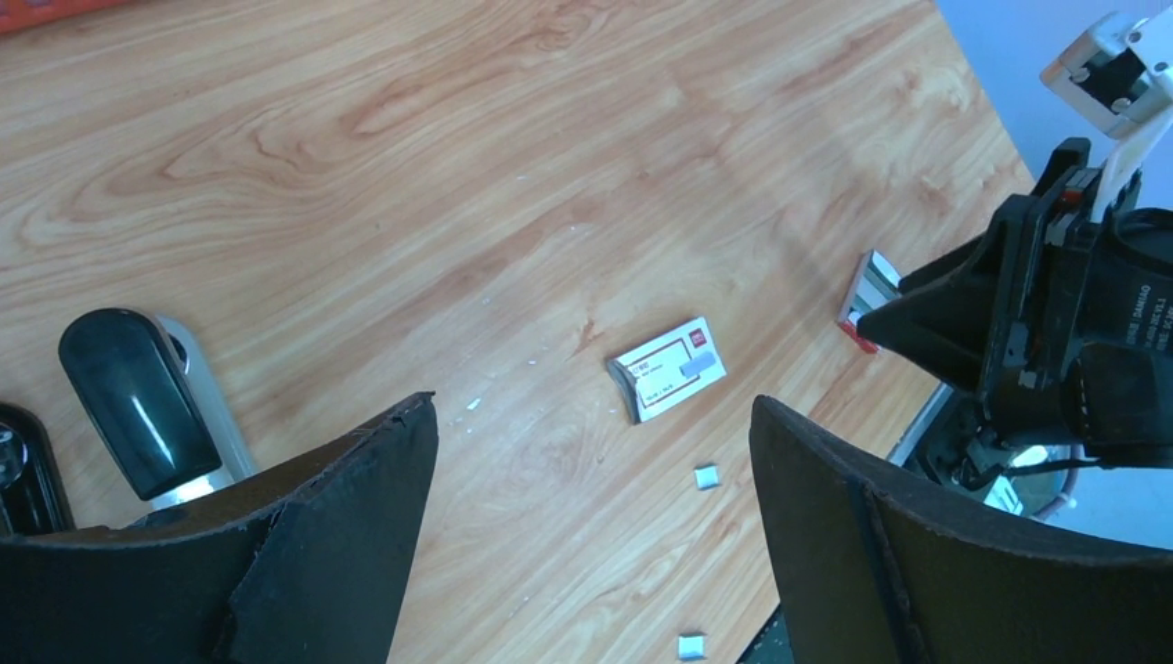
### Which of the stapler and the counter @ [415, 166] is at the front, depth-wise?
The stapler.

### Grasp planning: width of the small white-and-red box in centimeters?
About 4.0 centimeters.

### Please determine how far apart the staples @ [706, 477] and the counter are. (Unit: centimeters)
About 23.8 centimeters.

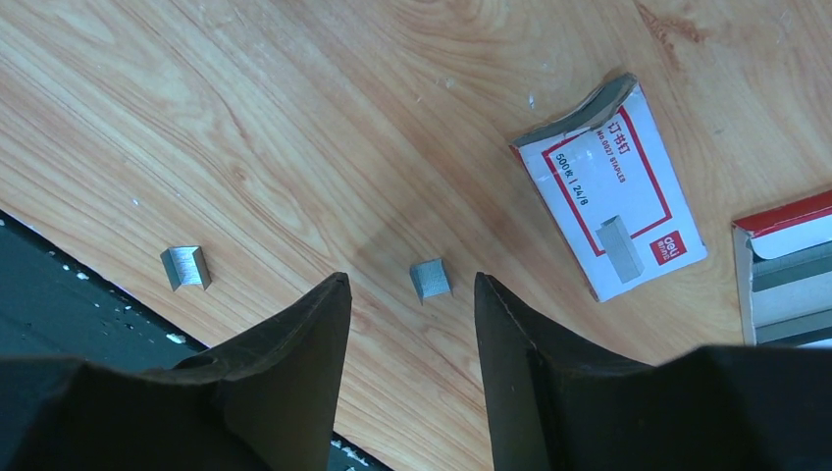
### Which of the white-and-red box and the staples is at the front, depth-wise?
The white-and-red box.

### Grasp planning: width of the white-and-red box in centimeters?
About 3.8 centimeters.

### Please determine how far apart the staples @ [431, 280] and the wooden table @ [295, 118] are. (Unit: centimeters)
About 7.5 centimeters.

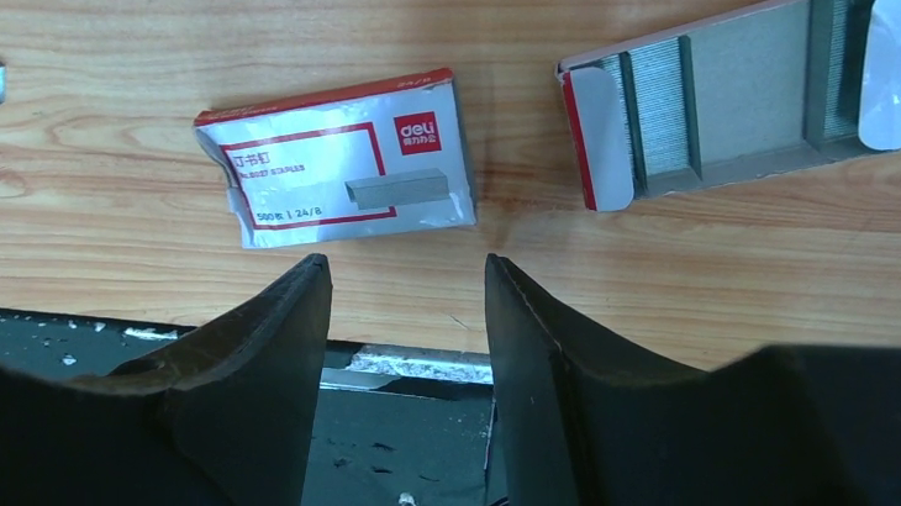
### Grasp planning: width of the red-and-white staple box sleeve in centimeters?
About 4.0 centimeters.

